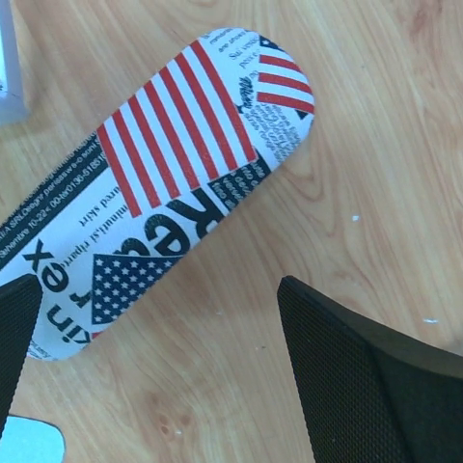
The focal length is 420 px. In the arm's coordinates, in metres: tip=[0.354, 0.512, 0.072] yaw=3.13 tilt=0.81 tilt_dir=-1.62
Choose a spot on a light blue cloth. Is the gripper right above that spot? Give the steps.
Light blue cloth: pixel (31, 444)
Where the gripper would land: (157, 279)
Error right in the picture: about -0.062 m
Error up in the picture: about -0.090 m
Picture right, in the arm's axes = (cos(yaw), sin(yaw)) = (cos(3.13), sin(3.13)) = (-1.000, 0.012)
Picture up, in the arm's axes = (-sin(yaw), cos(yaw)) = (-0.012, -1.000)
Move = error right * picture right + error up * picture up = -0.062 * (-1.000, 0.012) + (-0.090) * (-0.012, -1.000) = (0.063, 0.089) m
Goal = tip + move = (0.354, 0.512) + (0.063, 0.089) = (0.417, 0.601) m
Distance to move = sqrt(0.063^2 + 0.089^2) = 0.109 m
Lined up (within 0.02 m)? 0.109 >= 0.02, so no
